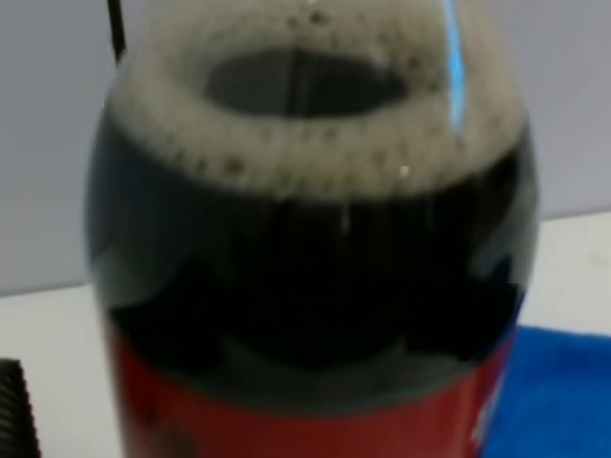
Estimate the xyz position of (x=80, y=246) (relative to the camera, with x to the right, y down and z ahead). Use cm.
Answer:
(-10.2, 0.8, 33.8)

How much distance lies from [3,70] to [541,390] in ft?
0.76

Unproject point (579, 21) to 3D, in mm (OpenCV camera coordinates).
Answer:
(126, -96, 342)

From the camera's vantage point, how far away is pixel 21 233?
32.6cm

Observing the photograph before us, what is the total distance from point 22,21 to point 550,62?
0.23m

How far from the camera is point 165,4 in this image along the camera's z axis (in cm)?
28.8

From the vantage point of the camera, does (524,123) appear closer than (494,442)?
No

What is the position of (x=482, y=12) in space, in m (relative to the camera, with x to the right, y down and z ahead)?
(0.078, -0.095, 0.325)

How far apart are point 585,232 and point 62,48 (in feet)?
0.90

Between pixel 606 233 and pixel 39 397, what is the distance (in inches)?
11.34

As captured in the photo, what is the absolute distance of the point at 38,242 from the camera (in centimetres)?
33.0

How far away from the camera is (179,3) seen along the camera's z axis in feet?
0.95

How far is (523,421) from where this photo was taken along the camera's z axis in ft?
0.82

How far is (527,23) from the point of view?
33.4cm

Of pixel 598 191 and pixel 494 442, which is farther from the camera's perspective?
pixel 598 191

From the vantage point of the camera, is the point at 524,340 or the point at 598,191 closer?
the point at 524,340

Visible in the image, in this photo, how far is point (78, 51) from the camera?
287 mm

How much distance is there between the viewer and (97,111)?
304 mm

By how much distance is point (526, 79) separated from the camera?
35.2 centimetres

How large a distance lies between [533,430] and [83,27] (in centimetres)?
21.7

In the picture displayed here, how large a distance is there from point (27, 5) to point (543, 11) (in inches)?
8.58
